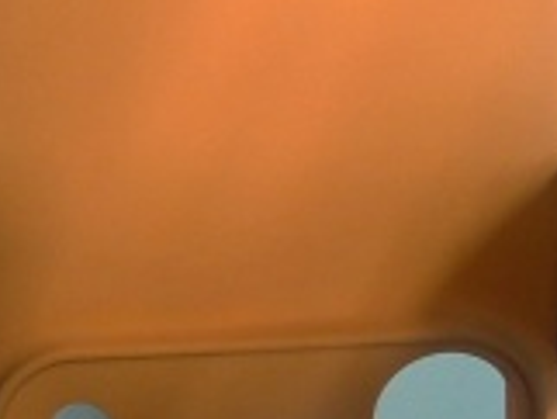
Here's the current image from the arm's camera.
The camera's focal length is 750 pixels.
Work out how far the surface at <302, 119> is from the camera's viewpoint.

roughly 3.1 in

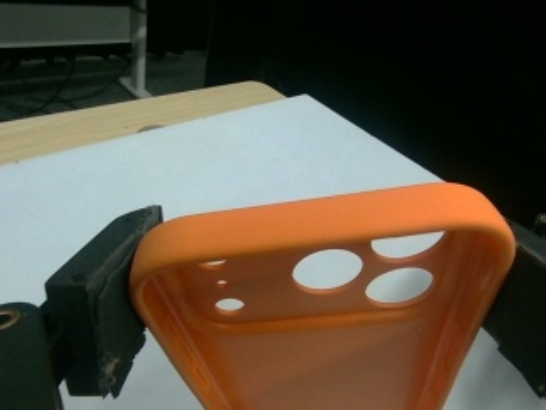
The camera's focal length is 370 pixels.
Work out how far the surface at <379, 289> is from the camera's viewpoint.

roughly 12.0 in

